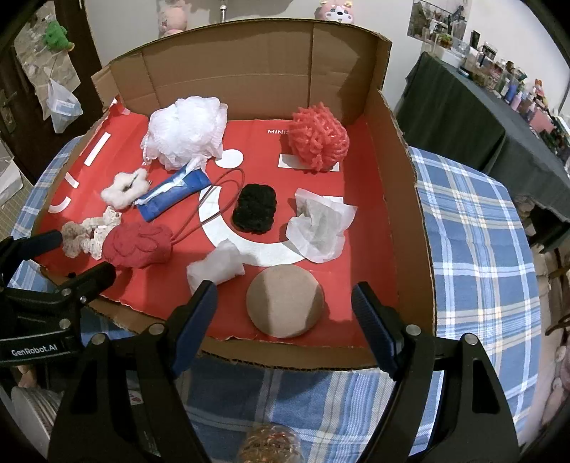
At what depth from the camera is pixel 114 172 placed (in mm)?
219

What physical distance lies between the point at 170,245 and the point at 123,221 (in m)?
0.085

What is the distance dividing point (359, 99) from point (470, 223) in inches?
7.89

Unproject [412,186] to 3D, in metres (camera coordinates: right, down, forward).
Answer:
(0.082, -0.026, 0.121)

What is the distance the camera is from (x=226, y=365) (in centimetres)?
13.2

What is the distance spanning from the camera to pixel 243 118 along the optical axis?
10.51 inches

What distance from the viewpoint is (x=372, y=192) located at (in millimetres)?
185

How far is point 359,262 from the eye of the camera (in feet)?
0.553

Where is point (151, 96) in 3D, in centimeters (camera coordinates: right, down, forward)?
(-18.8, -18.6, 23.0)

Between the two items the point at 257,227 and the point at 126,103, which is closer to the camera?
the point at 257,227

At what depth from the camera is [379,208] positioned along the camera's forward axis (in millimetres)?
171

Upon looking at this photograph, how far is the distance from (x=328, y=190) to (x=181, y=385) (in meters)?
0.217

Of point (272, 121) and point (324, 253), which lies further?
point (272, 121)

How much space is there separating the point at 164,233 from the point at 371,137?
0.221m

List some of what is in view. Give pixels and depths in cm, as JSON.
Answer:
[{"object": "black puff", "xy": [255, 208], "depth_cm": 16.7}, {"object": "blue tissue pack", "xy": [174, 195], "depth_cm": 19.0}, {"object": "white fluffy star", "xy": [124, 188], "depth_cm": 20.8}, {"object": "coral puff", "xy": [318, 139], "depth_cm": 17.9}, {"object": "white wad", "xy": [217, 267], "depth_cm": 14.8}, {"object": "cardboard box", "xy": [402, 199], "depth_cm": 13.5}]

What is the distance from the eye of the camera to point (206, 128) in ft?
0.624

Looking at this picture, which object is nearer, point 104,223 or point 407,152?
point 407,152

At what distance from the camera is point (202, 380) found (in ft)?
0.411
